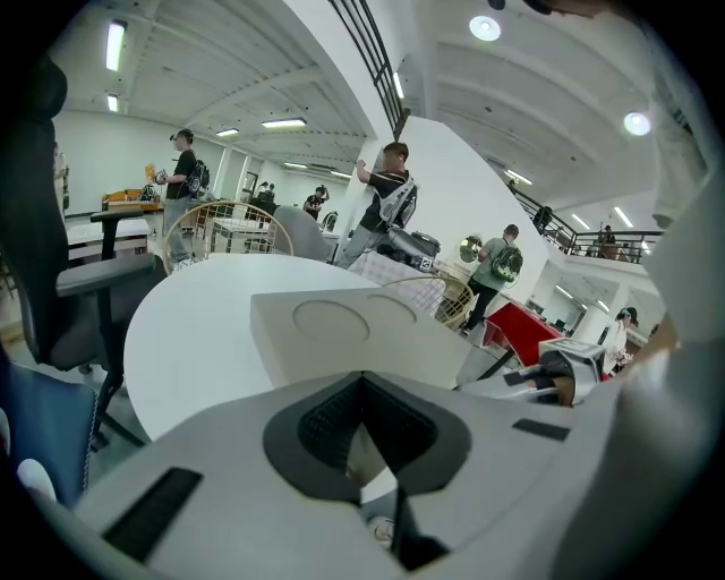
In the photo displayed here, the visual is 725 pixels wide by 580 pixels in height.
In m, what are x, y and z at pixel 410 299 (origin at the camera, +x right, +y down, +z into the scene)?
(0.354, 0.079, 1.173)

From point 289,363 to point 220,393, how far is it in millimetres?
75

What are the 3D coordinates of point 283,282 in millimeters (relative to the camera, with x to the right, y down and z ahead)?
(-148, -11, 316)

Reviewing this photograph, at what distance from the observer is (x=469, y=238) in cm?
292.0

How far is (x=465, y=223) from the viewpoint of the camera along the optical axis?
288.6 cm

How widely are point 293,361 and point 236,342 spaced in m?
0.098

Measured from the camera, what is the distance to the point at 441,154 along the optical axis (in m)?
2.729

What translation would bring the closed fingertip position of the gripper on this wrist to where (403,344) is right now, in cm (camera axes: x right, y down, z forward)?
(3.9, 0.8, 6.6)

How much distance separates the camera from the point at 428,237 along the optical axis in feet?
8.846

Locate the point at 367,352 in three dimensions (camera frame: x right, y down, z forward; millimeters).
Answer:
(7, 58, 147)

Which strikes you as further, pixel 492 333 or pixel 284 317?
pixel 492 333

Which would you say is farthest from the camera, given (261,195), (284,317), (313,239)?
(261,195)

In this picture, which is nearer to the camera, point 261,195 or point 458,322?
point 458,322

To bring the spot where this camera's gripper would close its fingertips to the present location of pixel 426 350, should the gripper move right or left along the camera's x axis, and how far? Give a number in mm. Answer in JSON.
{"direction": "right", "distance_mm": 67}

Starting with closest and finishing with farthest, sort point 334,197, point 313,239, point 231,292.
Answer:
1. point 231,292
2. point 313,239
3. point 334,197

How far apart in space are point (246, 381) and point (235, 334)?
6.3 centimetres

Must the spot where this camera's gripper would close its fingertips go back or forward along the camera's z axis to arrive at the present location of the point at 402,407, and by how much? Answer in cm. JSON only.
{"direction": "back", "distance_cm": 4.1}

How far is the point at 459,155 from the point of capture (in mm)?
2615

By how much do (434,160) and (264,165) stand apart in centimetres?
556.5

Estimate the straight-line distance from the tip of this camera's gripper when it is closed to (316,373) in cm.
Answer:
3.9

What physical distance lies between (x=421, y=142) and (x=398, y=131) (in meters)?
0.596

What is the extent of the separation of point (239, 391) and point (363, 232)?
1.463 m

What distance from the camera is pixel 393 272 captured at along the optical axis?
119.7cm

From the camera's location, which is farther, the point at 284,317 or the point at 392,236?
the point at 392,236

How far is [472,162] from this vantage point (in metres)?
2.565

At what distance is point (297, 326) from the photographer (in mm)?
146

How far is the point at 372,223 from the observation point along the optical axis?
141.6 cm
